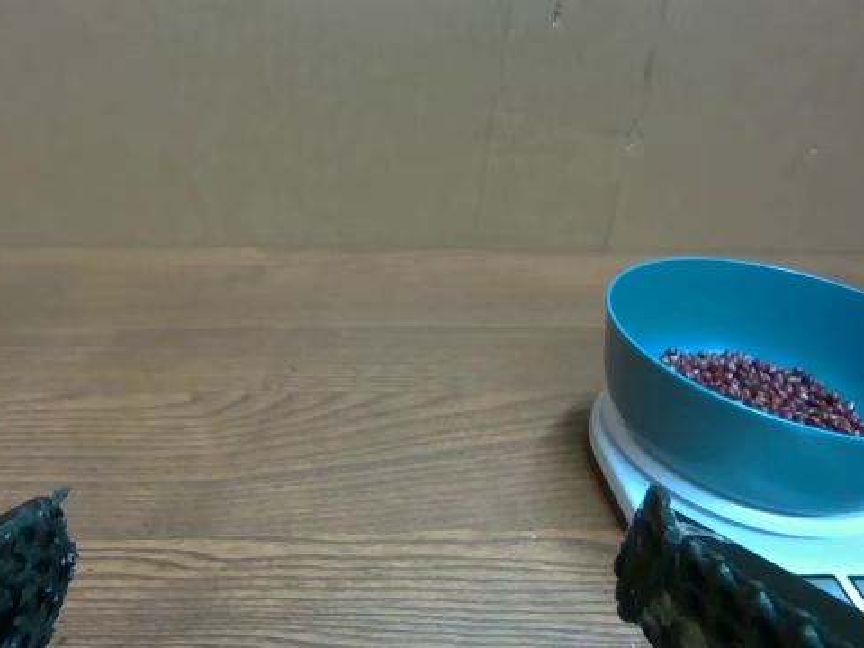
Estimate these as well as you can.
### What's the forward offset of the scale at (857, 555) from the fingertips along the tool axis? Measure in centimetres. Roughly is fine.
about 12 cm

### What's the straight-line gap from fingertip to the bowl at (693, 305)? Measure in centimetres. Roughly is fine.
about 34 cm

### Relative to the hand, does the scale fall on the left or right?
right

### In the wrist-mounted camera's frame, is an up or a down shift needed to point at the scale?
down

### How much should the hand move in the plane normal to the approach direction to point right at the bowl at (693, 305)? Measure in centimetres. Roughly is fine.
right by 21 cm / down by 7 cm

